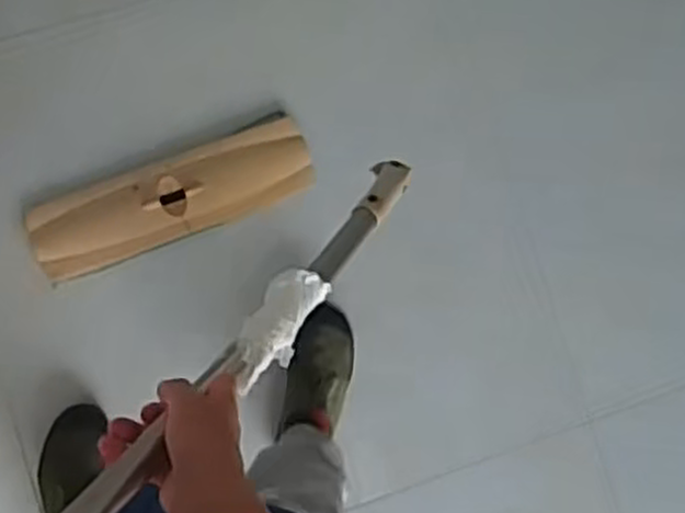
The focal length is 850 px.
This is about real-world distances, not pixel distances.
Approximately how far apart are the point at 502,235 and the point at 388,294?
0.671 feet

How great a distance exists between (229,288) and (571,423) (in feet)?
1.861

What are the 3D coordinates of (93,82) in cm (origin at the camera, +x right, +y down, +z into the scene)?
(-35.3, -24.7, 116.2)

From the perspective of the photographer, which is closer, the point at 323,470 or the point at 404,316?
the point at 323,470

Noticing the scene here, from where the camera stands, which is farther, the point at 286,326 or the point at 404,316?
the point at 404,316

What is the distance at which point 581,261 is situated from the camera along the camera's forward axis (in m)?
1.359

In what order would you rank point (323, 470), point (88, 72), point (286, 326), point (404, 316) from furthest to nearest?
point (404, 316) → point (88, 72) → point (323, 470) → point (286, 326)

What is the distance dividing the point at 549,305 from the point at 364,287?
28.8 cm

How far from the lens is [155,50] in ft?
3.841

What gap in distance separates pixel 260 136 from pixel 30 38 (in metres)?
0.353

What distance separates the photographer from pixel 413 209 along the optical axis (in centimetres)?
139.4

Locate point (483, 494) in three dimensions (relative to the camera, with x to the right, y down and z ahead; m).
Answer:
(0.214, 0.363, 1.354)

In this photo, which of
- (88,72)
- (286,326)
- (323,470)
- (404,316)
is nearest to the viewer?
(286,326)

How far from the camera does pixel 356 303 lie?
1.347m

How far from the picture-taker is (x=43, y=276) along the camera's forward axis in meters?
1.156

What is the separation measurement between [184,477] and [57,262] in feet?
2.330

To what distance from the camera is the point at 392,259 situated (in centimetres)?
135.8

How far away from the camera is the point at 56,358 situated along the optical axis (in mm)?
1161

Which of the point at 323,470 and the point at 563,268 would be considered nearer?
the point at 323,470

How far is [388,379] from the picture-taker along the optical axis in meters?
1.358

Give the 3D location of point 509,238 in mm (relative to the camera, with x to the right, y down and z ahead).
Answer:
(261, -32, 1362)

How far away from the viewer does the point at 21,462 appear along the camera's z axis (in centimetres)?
118.8

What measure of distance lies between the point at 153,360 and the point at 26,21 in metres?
0.510
